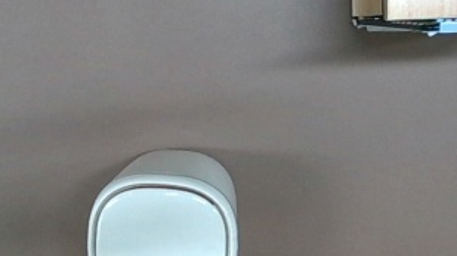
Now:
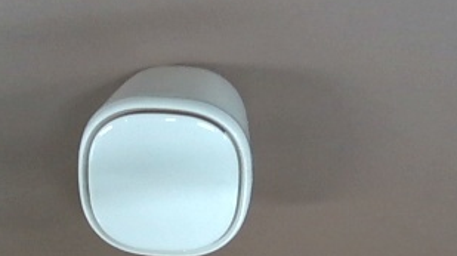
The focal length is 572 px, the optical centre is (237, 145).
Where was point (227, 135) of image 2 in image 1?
[215, 207]
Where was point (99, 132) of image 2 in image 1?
[106, 205]
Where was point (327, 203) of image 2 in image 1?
out of view
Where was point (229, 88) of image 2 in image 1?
[220, 168]
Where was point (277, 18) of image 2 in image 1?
[261, 110]
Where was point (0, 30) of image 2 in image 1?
[25, 118]
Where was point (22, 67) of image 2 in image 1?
[41, 150]
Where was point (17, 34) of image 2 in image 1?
[38, 122]
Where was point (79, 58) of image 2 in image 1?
[90, 143]
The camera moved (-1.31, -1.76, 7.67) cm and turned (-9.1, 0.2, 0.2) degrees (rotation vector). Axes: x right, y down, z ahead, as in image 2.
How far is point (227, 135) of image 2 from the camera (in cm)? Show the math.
Same point in image 1: (215, 207)
Lens distortion: small
With the camera's turn undone = (215, 207) rotated by (9.1, -0.2, -0.2) degrees = (213, 116)
Shift in y = 116 − 135 = -19 px
Pixels from centre = 116 − 145 = -29 px
Depth = (focal length × move down − pixels from centre × move ahead) ÷ shift = (572 × (-1.76) − (-29) × 7.67) ÷ (-19) = (-1006.72 − (-222.43)) ÷ (-19) = -784.29 ÷ (-19) = 41.3 cm
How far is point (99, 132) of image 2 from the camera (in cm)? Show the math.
Same point in image 1: (106, 205)
Lens distortion: small
With the camera's turn undone = (106, 205) rotated by (9.1, -0.2, -0.2) degrees = (104, 114)
Shift in y = 114 − 132 = -18 px
Pixels from centre = 114 − 145 = -31 px
Depth = (focal length × move down − pixels from centre × move ahead) ÷ shift = (572 × (-1.76) − (-31) × 7.67) ÷ (-18) = (-1006.72 − (-237.77)) ÷ (-18) = -768.95 ÷ (-18) = 42.7 cm
